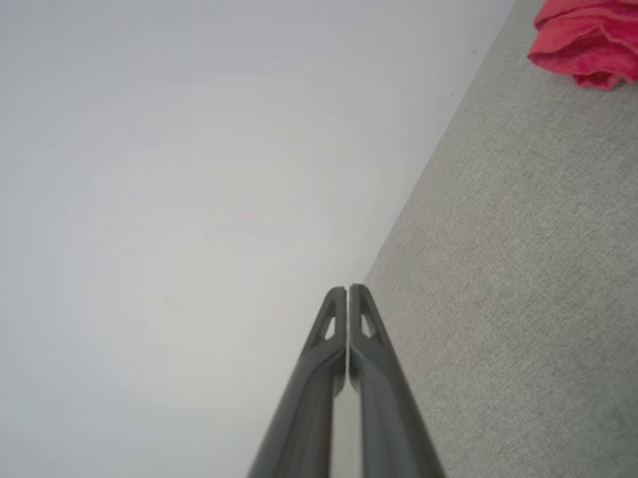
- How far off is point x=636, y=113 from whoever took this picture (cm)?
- Around 14.8 cm
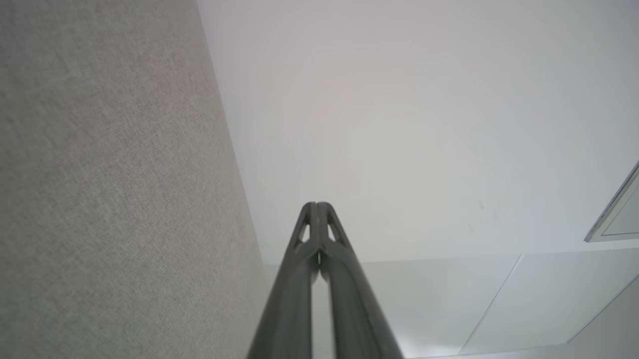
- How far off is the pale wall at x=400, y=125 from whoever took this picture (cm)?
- Around 57.8 cm
